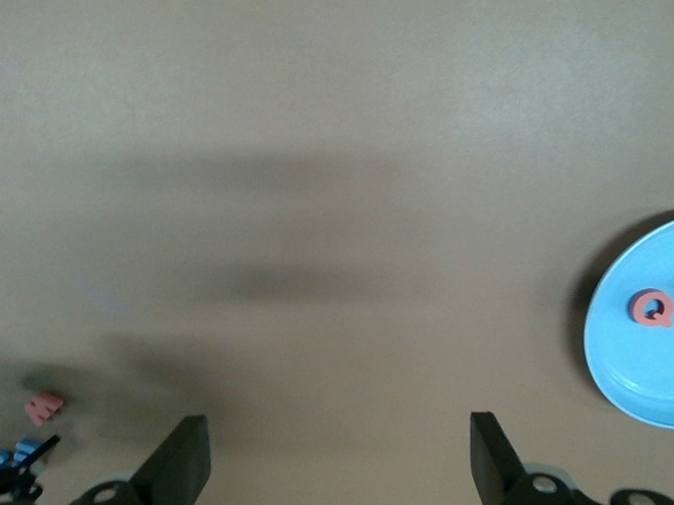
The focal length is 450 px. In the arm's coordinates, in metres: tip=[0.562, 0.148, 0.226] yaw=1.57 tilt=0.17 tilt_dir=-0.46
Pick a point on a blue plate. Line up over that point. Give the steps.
Blue plate: pixel (643, 372)
Going straight down, the gripper lands at: (374, 256)
Gap right in the picture ≈ 0.241 m
Gap up in the picture ≈ -0.108 m
Picture right, in the arm's axes = (cos(yaw), sin(yaw)) = (cos(1.57), sin(1.57)) = (0.001, 1.000)
Picture up, in the arm's axes = (-sin(yaw), cos(yaw)) = (-1.000, 0.001)
Move = gap right × picture right + gap up × picture up = 0.241 × (0.001, 1.000) + (-0.108) × (-1.000, 0.001) = (0.108, 0.241) m
New position = tip + move = (0.562, 0.148) + (0.108, 0.241) = (0.670, 0.389) m
Distance to move = √(0.108² + 0.241²) = 0.264 m
Already lined up (within 0.02 m)? 0.264 ≥ 0.02, so no
